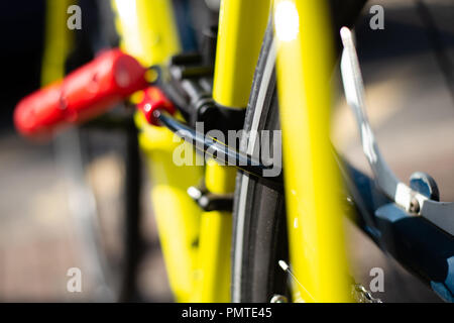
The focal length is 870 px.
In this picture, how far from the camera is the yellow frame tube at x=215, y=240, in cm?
71.9 centimetres
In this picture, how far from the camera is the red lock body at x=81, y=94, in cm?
83.0 centimetres
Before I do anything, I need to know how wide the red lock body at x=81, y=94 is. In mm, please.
47 millimetres
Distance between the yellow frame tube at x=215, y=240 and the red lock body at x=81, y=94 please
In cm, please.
21.3 centimetres
